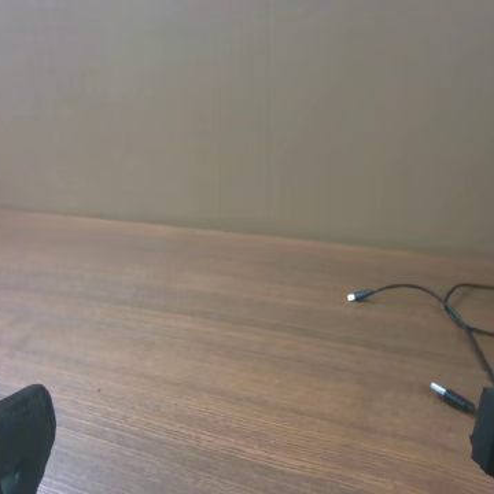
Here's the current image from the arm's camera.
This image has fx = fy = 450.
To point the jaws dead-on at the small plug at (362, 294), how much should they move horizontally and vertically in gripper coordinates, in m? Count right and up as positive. 0.101, -0.187
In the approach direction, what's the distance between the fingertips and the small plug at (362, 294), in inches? 14.3
